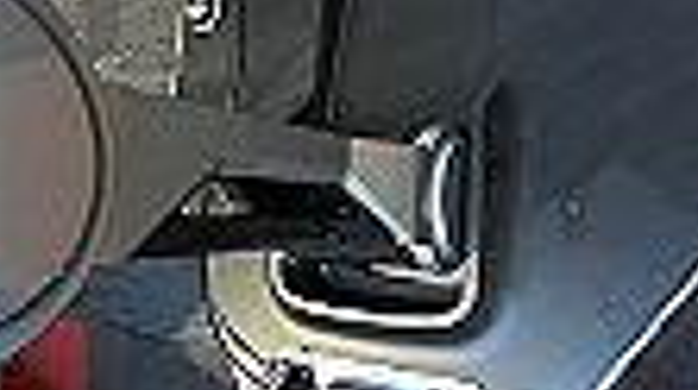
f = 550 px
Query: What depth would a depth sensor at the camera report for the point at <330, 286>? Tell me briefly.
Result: The point at <330, 286> appears at a camera distance of 59.3 cm.
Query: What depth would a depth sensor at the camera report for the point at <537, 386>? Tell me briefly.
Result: The point at <537, 386> appears at a camera distance of 44.4 cm.
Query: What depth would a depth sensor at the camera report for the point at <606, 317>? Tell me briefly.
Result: The point at <606, 317> appears at a camera distance of 42.9 cm.
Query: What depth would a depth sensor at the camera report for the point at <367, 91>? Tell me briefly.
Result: The point at <367, 91> appears at a camera distance of 60.6 cm.
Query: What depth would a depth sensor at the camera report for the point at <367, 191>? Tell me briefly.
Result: The point at <367, 191> appears at a camera distance of 38.0 cm.
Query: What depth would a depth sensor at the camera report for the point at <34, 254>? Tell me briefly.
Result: The point at <34, 254> appears at a camera distance of 16.5 cm.
